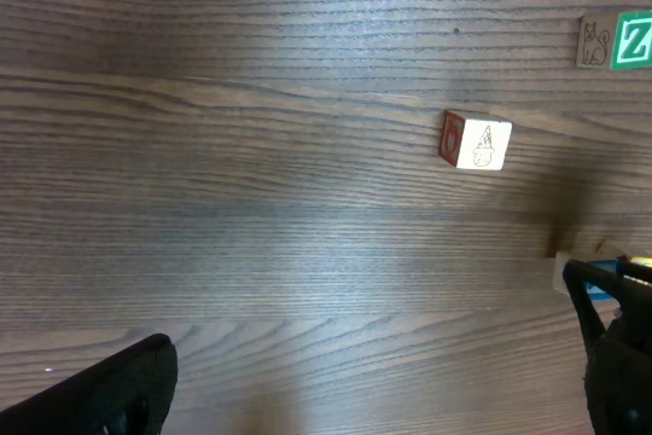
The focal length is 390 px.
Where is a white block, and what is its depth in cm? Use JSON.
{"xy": [477, 133], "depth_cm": 22.6}
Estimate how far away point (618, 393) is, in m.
0.081
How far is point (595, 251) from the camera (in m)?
0.328
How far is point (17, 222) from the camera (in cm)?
21.8
